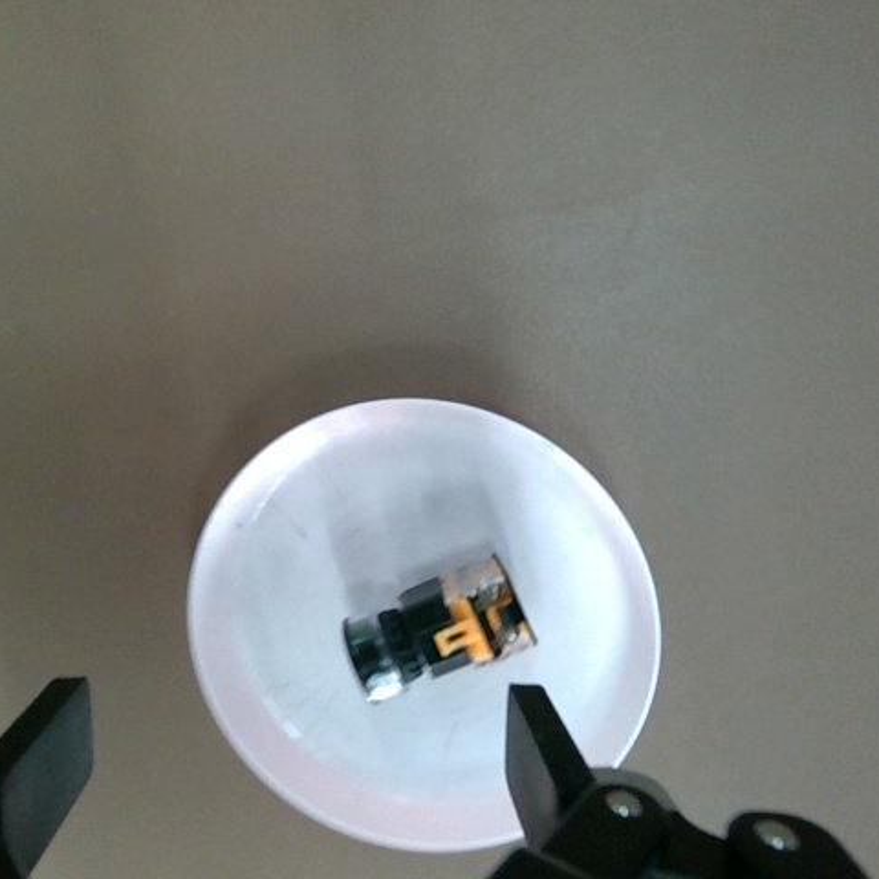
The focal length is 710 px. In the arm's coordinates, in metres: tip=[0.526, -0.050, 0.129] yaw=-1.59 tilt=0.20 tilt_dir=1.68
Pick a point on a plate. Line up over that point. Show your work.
Plate: at (381, 495)
Going straight down, the gripper lands at: (387, 542)
Gap right in the image ~ -0.002 m
Gap up in the image ~ 0.020 m
Image right, in the arm's axes = (cos(yaw), sin(yaw)) = (cos(-1.59), sin(-1.59)) = (-0.019, -1.000)
Image up, in the arm's axes = (-sin(yaw), cos(yaw)) = (1.000, -0.019)
Move = gap right * image right + gap up * image up = -0.002 * (-0.019, -1.000) + 0.020 * (1.000, -0.019) = (0.020, 0.002) m
Goal = tip + move = (0.526, -0.050) + (0.020, 0.002) = (0.546, -0.048) m
Distance to move = sqrt(0.020**2 + 0.002**2) = 0.02010 m
Lined up before moving (within 0.02 m)? 0.02010 >= 0.02, so no
